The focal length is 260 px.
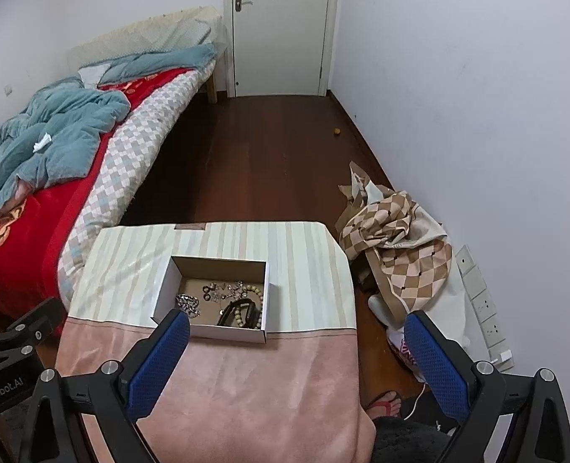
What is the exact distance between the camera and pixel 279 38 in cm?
174.1

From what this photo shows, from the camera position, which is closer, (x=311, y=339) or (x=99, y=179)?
(x=311, y=339)

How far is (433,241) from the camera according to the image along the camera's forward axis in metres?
0.742

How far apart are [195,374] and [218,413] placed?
7.4 centimetres

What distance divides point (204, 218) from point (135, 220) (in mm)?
377

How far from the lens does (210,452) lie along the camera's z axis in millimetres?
268

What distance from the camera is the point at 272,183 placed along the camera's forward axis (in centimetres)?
133.6

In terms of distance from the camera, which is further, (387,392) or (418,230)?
(418,230)

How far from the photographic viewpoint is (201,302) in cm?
43.6

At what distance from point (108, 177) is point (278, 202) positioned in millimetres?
793

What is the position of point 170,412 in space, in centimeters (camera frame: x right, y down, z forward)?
(-18.5, 28.3, 30.5)

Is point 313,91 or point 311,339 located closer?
point 311,339

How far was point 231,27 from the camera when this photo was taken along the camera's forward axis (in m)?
1.612

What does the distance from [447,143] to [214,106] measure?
1.898 meters

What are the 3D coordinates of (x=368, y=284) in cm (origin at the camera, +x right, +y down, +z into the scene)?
(30.0, 19.4, 89.1)

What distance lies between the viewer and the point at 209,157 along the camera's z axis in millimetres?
1486

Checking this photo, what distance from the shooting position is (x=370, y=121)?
1.415 metres

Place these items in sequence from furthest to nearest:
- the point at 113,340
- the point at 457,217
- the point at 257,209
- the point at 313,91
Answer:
1. the point at 313,91
2. the point at 257,209
3. the point at 457,217
4. the point at 113,340

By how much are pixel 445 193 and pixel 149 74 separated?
1.857 metres

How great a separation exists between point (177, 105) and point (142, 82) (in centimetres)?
48.9

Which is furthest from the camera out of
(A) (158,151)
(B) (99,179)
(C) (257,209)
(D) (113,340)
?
(C) (257,209)

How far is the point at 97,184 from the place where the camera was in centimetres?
61.2

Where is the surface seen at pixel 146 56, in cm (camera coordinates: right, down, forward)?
(-109.7, -136.6, 145.5)
